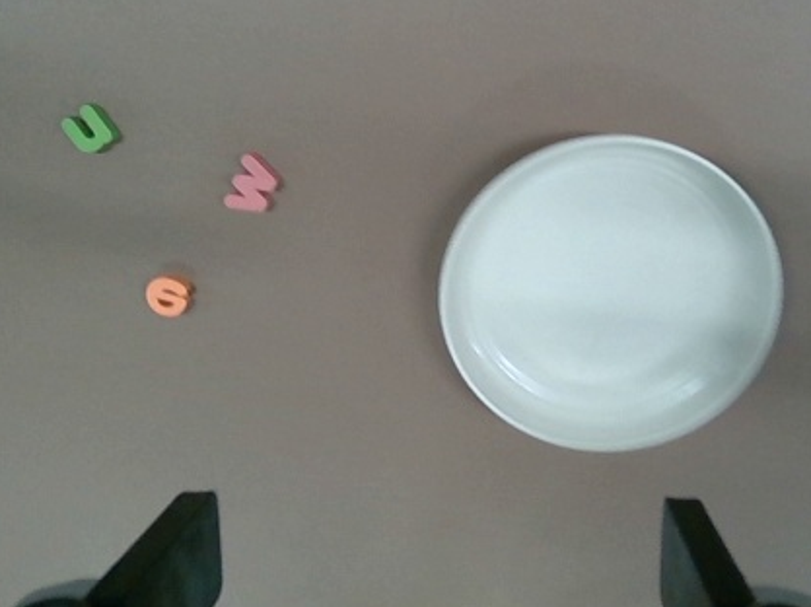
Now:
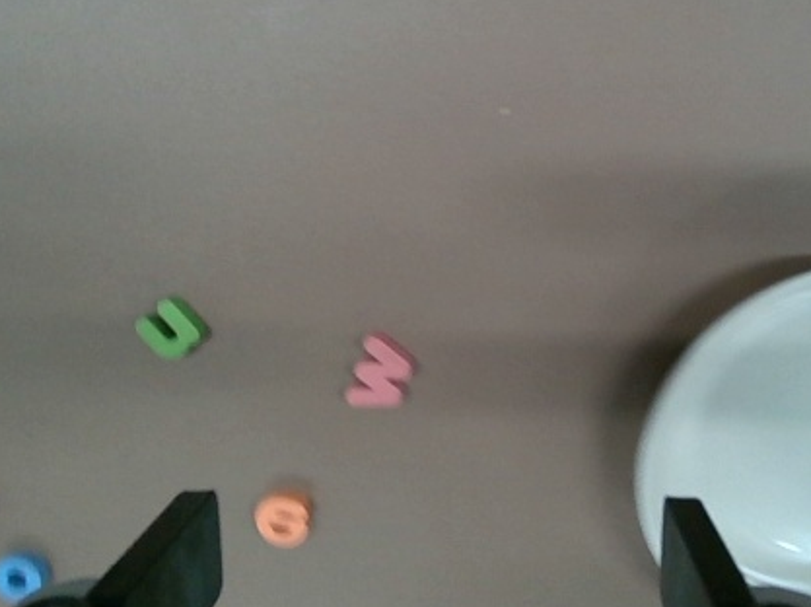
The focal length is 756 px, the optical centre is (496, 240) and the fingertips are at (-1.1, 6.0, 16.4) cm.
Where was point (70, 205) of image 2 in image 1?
[16, 17]
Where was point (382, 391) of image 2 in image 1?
[252, 199]
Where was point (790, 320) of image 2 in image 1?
[570, 175]
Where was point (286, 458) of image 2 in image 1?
[175, 247]
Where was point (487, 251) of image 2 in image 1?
[343, 96]
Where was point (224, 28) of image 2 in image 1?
out of view
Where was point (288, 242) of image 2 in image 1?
[189, 70]
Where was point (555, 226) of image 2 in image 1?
[397, 82]
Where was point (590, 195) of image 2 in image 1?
[426, 60]
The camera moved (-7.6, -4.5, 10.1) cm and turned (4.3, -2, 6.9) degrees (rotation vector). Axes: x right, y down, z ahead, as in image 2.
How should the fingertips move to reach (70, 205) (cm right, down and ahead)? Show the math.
Match in image 1: (16, 17)
Lens distortion: small
Without the rotation = (16, 17) rotated by (-4.3, 2, -6.9) degrees = (41, 136)
Shift in y = 136 - 205 = -69 px
Pixels from centre = 136 - 240 = -104 px
Depth = (focal length * move down - pixels from centre * move ahead) / shift = (756 * (-4.5) - (-104) * 10.1) / (-69) = (-3402 - (-1050.4)) / (-69) = -2351.6 / (-69) = 34.1 cm
Right of the camera ~ -19.4 cm
Down from the camera ~ -1.6 cm
Offset = (right, down, depth) - fingertips = (-19.4, -1.6, 34.1) - (-1.1, 6.0, 16.4) = (-18.3, -7.6, 17.7) cm
Between the fingers? no
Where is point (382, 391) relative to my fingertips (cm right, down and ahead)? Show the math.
Match in image 1: (252, 199)
Lens distortion: small
Without the rotation = (252, 199) rotated by (-4.3, 2, -6.9) degrees = (281, 284)
Shift in y = 284 - 391 = -107 px
Pixels from centre = 284 - 240 = 44 px
Depth = (focal length * move down - pixels from centre * move ahead) / shift = (756 * (-4.5) - 44 * 10.1) / (-107) = (-3402 - 444.4) / (-107) = -3846.4 / (-107) = 35.9 cm
Right of the camera = (x - centre x) * depth / focal length = (382 - 496) * 35.9 / 756 = -5.4 cm
Down from the camera = (y - centre y) * depth / focal length = (391 - 240) * 35.9 / 756 = 7.2 cm
Offset = (right, down, depth) - fingertips = (-5.4, 7.2, 35.9) - (-1.1, 6.0, 16.4) = (-4.3, 1.2, 19.5) cm
Between the fingers? no
